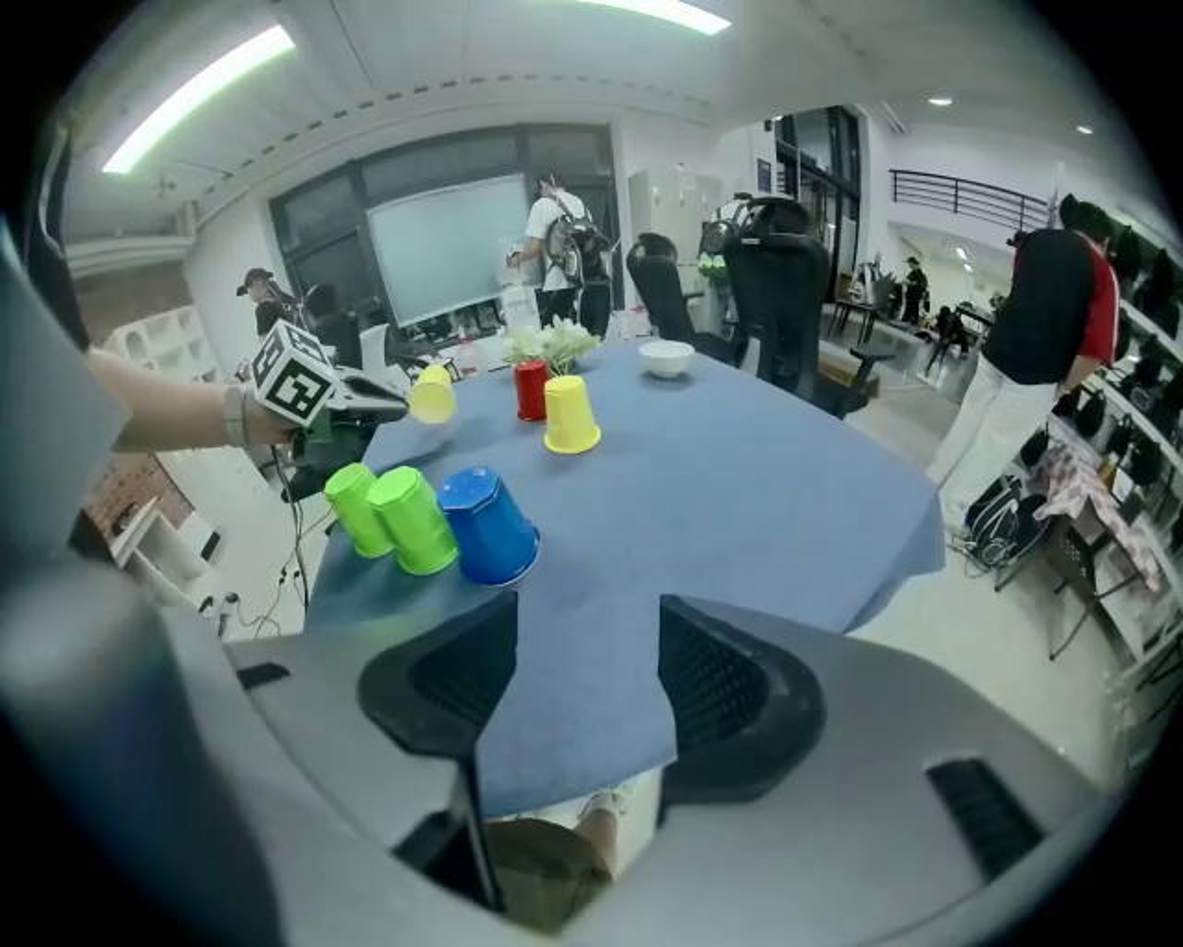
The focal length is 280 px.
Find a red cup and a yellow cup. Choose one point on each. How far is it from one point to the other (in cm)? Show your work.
Red cup: pixel (531, 376), depth: about 39.0 cm
Yellow cup: pixel (573, 431), depth: about 33.7 cm
Gap across the image: about 10.9 cm
Depth gap = 39.0 - 33.7 = 5.3 cm
Distance = sqrt(gap across the image^2 + depth gap^2) = sqrt(10.9^2 + 5.3^2) = 12.1 cm
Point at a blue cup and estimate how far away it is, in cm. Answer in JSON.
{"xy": [494, 537], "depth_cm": 19.9}
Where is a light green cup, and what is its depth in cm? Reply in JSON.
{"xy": [346, 489], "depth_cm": 21.2}
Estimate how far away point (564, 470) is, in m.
0.323
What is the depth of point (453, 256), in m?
2.334
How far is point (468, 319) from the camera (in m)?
2.805
